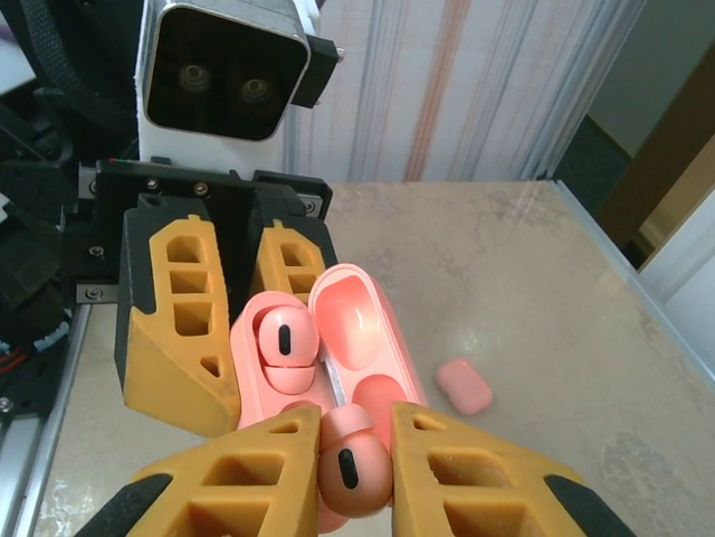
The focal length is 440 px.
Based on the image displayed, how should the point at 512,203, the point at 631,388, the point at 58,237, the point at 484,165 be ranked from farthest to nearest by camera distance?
the point at 484,165 > the point at 512,203 > the point at 631,388 > the point at 58,237

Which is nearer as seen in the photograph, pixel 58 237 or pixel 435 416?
pixel 435 416

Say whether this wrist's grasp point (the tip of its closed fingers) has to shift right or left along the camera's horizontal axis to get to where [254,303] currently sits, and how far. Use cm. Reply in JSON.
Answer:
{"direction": "left", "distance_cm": 2.8}

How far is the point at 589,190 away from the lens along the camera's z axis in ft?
7.706

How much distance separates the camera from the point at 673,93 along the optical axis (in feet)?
7.583

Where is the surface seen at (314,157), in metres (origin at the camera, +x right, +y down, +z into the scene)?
(-0.069, -0.184, 0.748)

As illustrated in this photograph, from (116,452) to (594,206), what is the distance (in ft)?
7.885

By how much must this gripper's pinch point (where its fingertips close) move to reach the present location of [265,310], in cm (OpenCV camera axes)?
(-2.5, -2.2, 2.4)

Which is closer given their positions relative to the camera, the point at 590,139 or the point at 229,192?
the point at 229,192

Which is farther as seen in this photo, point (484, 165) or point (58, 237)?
point (484, 165)

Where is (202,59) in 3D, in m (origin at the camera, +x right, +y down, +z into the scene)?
(-0.042, -0.056, 0.120)

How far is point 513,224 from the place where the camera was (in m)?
0.697

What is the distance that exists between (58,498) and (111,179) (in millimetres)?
352

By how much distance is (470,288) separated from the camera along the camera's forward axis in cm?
58.9

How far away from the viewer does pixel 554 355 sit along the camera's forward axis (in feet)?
1.735

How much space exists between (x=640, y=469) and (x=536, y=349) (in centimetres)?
15.4

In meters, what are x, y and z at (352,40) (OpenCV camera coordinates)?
(-0.003, -0.320, 0.623)

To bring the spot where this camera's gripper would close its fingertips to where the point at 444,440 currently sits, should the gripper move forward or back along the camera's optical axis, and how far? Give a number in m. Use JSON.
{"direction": "back", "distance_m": 0.019}

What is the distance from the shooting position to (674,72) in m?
2.299

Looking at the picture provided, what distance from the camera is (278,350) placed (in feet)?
0.351

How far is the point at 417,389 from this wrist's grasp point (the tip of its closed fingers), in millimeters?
17

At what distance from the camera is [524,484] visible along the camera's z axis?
2.42 inches

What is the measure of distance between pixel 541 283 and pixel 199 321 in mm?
576

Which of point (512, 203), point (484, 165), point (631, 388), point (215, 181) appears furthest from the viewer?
point (484, 165)

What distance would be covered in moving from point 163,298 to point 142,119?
67mm

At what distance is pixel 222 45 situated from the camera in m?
0.118

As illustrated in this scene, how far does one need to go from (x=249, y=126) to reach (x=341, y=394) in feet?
0.299
